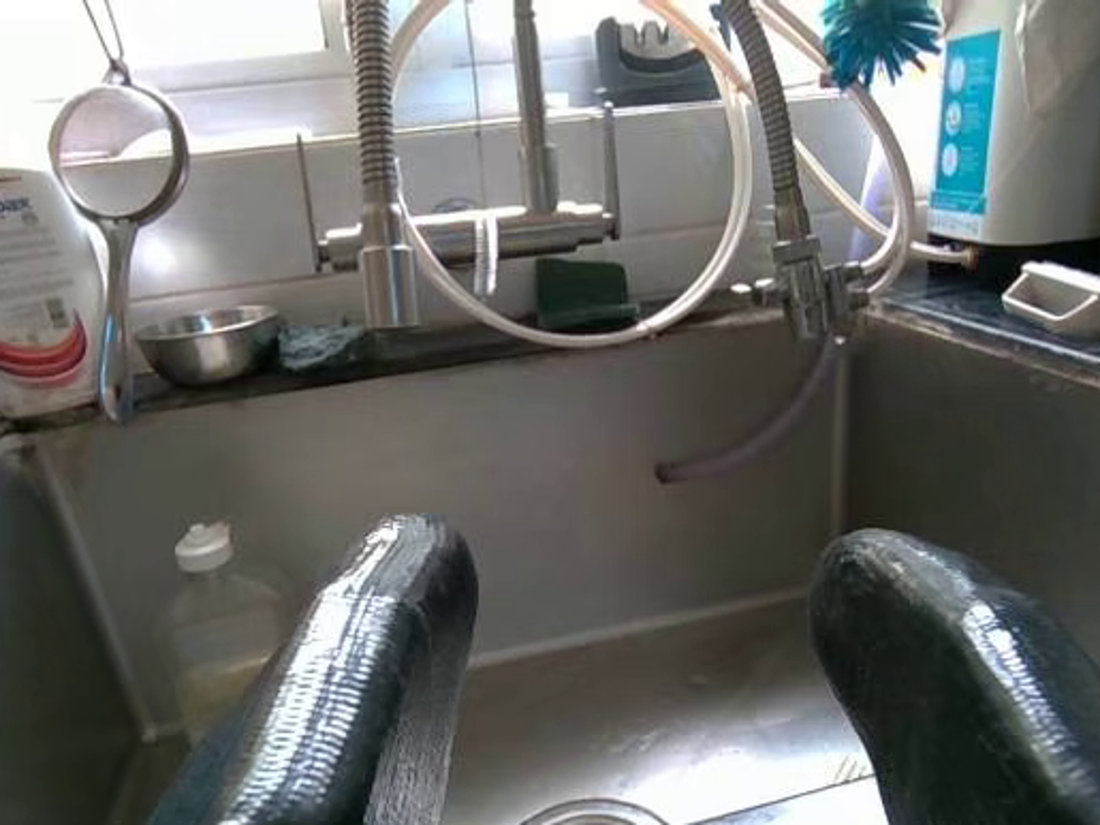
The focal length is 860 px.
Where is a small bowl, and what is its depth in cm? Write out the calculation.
Position in the image: (208, 347)
Opposite edges: (150, 361), (279, 329)
Span in the image = sqrt((279 - 150)**2 + (361 - 329)**2) = 133 px
Physical span ~ 7.6 cm
Distance = focal length * physical span / span in the image = 860 * 7.6 / 133 = 49.1 cm
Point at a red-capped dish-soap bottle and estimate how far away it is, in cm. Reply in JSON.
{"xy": [3, 289], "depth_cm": 46.4}
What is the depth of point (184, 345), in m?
0.499
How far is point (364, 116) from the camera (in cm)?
34.4
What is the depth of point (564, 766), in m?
0.534
